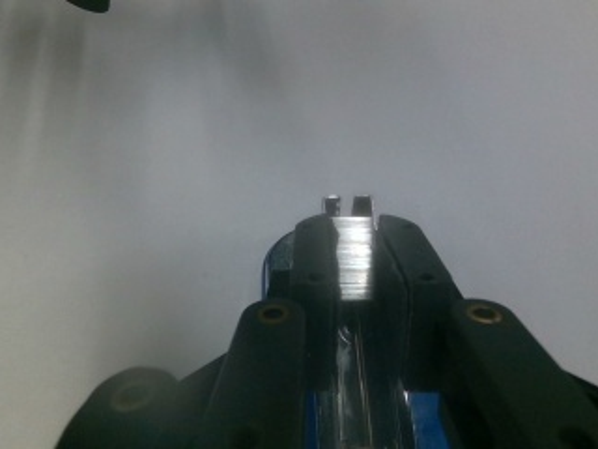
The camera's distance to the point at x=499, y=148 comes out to 17 centimetres.
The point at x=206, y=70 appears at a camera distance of 21 centimetres.
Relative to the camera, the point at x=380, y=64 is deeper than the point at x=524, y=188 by 4 centimetres.
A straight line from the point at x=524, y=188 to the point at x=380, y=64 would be 9 centimetres long.
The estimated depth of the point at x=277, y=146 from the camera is 18 centimetres.
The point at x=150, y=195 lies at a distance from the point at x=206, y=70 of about 8 centimetres.
